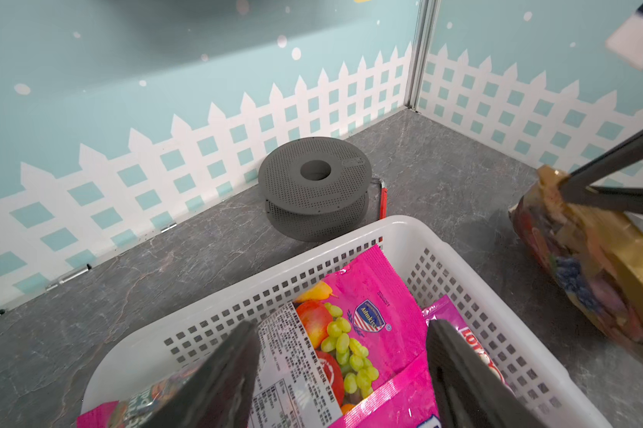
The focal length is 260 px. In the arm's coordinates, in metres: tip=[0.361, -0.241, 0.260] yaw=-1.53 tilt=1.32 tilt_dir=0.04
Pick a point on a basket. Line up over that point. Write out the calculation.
Basket: pixel (184, 336)
Spot straight below the gripper: (343, 413)
Offset right in the picture ~ -0.151 m
Offset up in the picture ~ 0.061 m
Picture right, in the arm's axes = (cos(yaw), sin(yaw)) = (cos(-1.53), sin(-1.53)) = (0.041, -0.999)
Picture up, in the arm's axes = (-sin(yaw), cos(yaw)) = (0.999, 0.041)
Move = offset right * picture right + offset up * picture up = -0.151 * (0.041, -0.999) + 0.061 * (0.999, 0.041) = (0.055, 0.153) m
New position = tip + move = (0.361, -0.241) + (0.055, 0.153) = (0.416, -0.088) m
Length of the move = sqrt(0.055**2 + 0.153**2) = 0.163 m
Already lined up (within 0.02 m)? 0.163 >= 0.02, so no
